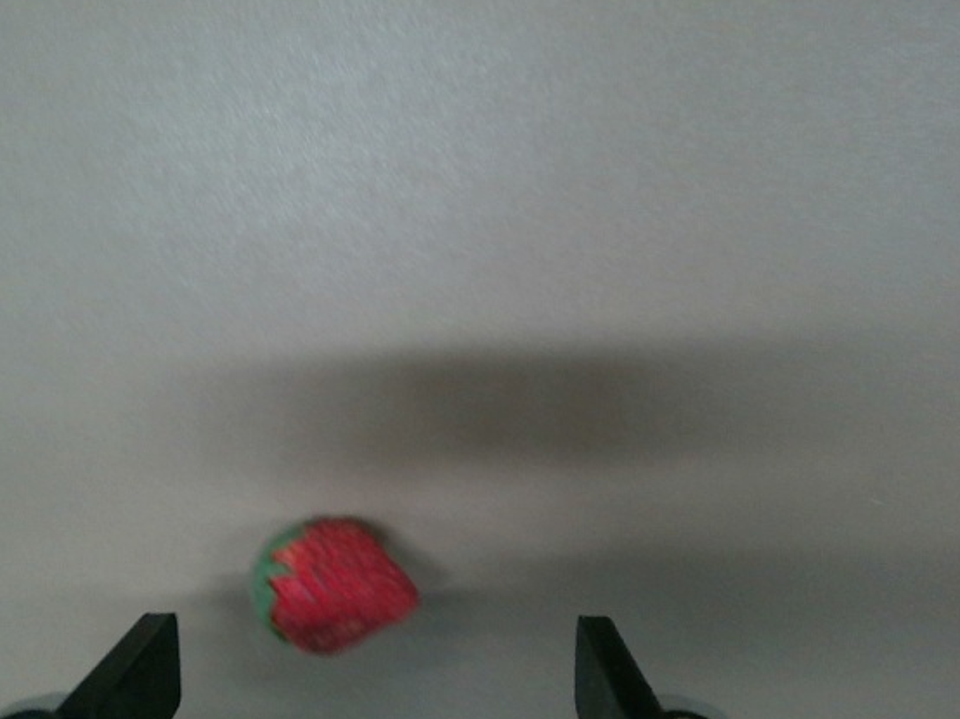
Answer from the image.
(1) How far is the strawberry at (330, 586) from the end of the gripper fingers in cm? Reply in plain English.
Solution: Around 1.8 cm, I'd say.
